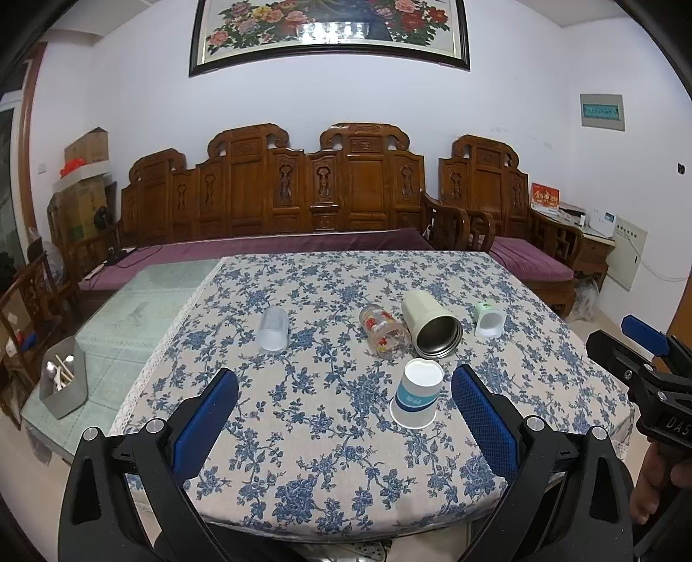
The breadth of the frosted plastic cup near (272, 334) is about 2 inches.
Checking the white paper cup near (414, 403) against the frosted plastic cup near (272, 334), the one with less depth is the white paper cup.
